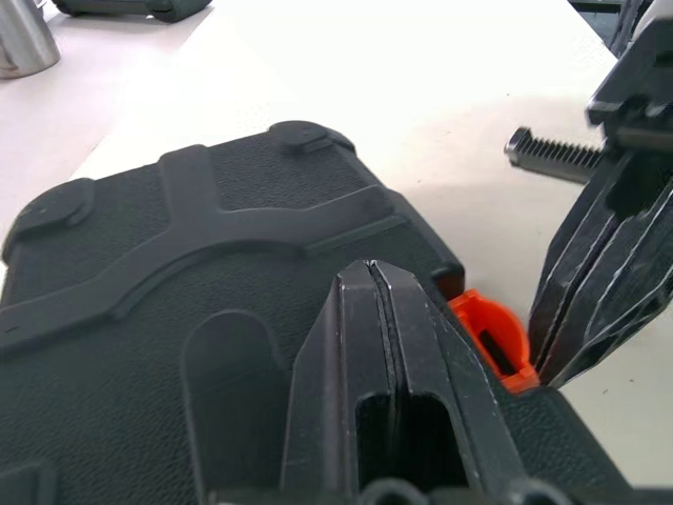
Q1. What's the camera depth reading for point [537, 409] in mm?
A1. 73 mm

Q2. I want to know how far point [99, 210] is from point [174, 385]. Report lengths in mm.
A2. 91 mm

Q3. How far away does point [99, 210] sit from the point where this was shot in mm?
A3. 152 mm

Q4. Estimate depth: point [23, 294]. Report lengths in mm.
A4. 126 mm

